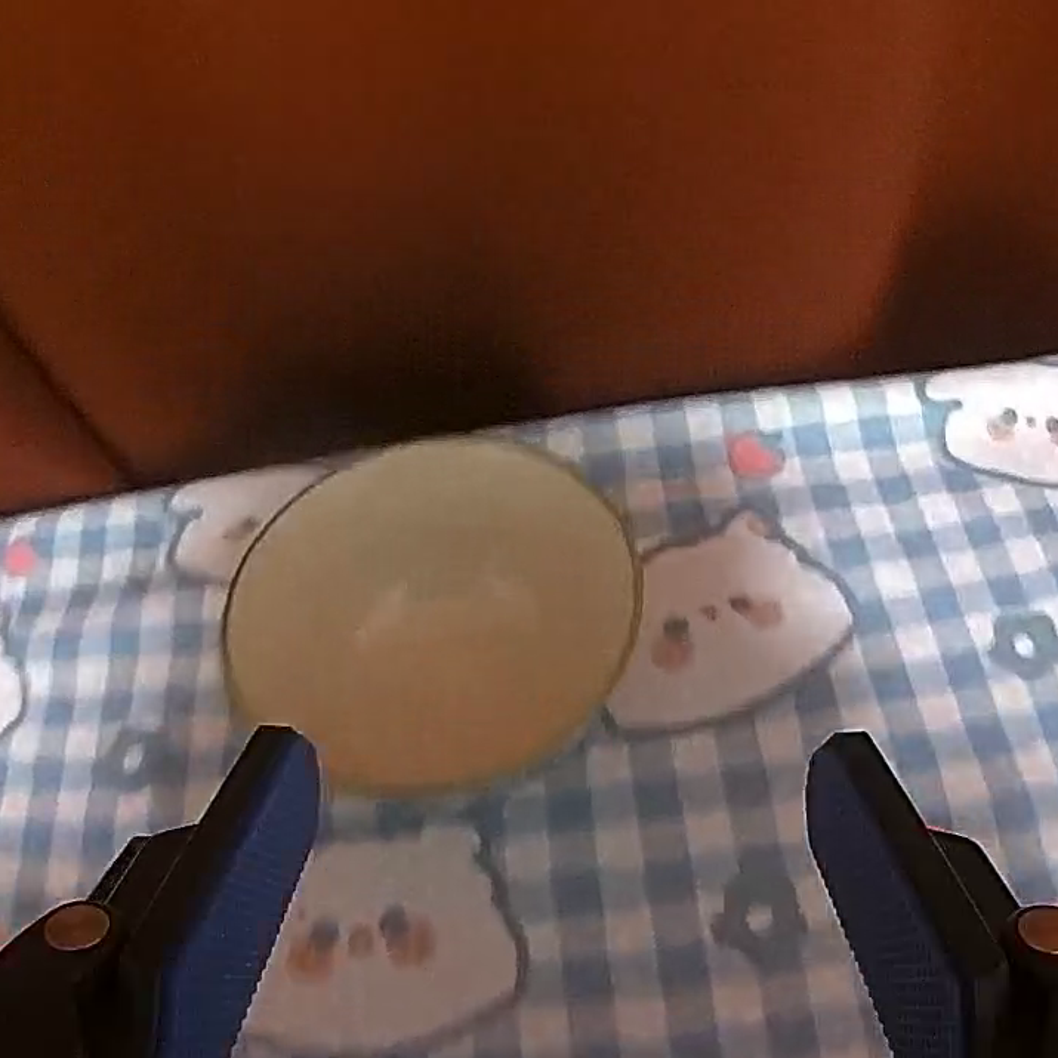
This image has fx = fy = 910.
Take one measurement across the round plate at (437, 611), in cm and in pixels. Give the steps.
Real size ≈ 12.5 cm
Opposite edges: (225, 646), (638, 587)
Size in pixels = √((638 − 225)² + (646 − 587)²) = 417 px
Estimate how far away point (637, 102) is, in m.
0.278
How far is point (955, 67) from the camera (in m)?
0.268
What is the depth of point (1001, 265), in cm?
34.6
